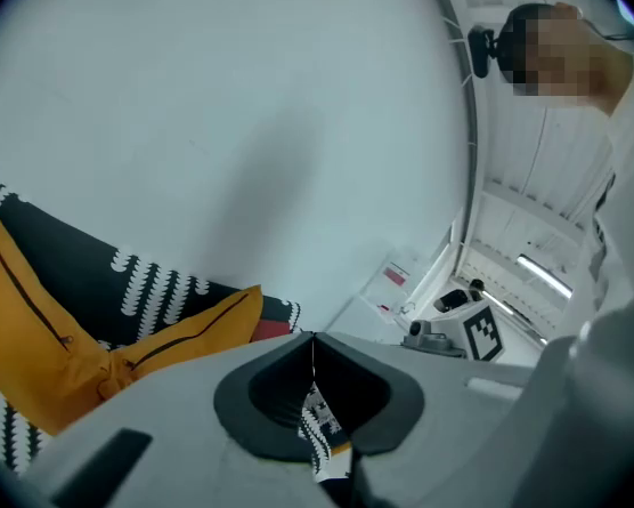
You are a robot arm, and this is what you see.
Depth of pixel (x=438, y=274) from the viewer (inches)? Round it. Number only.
145

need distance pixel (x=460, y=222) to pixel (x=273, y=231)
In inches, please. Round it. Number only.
127

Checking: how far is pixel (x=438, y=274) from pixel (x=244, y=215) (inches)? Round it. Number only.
178

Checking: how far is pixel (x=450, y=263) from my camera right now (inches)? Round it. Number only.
158

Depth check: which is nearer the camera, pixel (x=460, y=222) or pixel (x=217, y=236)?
pixel (x=217, y=236)

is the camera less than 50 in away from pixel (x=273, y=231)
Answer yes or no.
yes

